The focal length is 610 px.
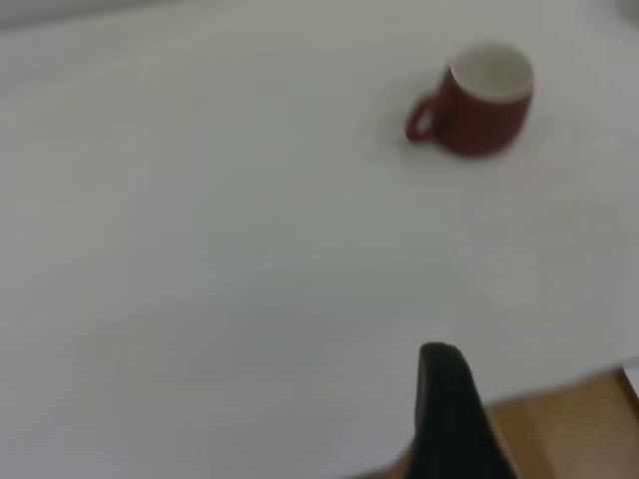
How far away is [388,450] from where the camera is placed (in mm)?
475

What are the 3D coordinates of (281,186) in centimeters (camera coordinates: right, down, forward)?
(-4.5, -6.0, 60.0)

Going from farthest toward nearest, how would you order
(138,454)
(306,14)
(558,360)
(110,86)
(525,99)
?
(306,14) → (110,86) → (525,99) → (558,360) → (138,454)

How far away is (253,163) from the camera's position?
613 mm

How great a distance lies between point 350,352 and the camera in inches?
20.23

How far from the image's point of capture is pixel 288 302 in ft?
1.760

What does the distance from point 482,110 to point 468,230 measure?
110mm

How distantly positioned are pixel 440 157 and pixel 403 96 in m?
0.088

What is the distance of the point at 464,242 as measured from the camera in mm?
570

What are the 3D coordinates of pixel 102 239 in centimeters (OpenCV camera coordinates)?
(-20.6, -0.6, 56.6)

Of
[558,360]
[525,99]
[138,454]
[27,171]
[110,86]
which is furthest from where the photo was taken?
[110,86]

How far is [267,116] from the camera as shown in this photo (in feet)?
2.115

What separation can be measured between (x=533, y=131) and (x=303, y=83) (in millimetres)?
249

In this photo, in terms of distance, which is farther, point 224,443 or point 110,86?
point 110,86

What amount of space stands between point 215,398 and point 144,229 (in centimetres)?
17.9

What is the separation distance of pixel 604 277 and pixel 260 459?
0.339 meters

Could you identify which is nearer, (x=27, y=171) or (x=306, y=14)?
(x=27, y=171)

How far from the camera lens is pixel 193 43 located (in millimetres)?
695

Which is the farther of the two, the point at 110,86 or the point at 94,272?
the point at 110,86

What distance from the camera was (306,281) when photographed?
54.7 centimetres

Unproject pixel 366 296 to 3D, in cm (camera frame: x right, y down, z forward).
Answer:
(3.6, 4.5, 54.0)

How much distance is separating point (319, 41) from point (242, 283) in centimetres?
31.7

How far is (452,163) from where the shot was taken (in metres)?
0.616
